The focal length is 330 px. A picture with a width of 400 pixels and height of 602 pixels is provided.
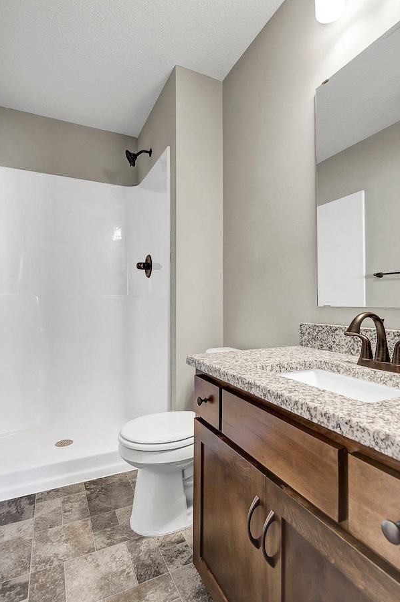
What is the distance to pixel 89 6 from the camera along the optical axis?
1659 millimetres

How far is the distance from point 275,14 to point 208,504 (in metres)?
2.21

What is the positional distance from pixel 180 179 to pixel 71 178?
1.18m

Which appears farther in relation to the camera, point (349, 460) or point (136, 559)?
point (136, 559)

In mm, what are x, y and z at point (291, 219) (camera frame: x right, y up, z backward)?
(429, 382, -1567)

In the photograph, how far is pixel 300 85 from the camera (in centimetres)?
152

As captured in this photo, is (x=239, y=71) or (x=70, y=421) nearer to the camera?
(x=239, y=71)

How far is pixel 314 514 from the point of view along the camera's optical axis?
2.03 ft

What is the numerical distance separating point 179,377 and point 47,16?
6.73ft

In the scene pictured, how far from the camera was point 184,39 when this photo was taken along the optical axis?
1858 mm

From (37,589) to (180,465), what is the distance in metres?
0.66

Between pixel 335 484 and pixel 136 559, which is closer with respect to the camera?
pixel 335 484

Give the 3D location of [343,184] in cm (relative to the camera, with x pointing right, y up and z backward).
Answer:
(55, 45, -129)

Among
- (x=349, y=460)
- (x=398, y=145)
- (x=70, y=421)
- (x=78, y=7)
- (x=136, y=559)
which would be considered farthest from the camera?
(x=70, y=421)

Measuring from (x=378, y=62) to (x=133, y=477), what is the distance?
2.27m

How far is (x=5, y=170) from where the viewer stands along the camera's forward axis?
8.05 feet

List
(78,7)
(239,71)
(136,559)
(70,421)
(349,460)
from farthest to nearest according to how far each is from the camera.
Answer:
(70,421)
(239,71)
(78,7)
(136,559)
(349,460)

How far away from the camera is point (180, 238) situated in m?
2.00

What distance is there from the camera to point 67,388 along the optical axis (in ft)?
8.60

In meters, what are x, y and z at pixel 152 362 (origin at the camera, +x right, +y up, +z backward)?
(-0.34, -0.43, -2.32)

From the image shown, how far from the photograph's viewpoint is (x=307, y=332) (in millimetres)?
1430

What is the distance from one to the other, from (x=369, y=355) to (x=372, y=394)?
16 cm

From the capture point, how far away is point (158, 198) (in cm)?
227
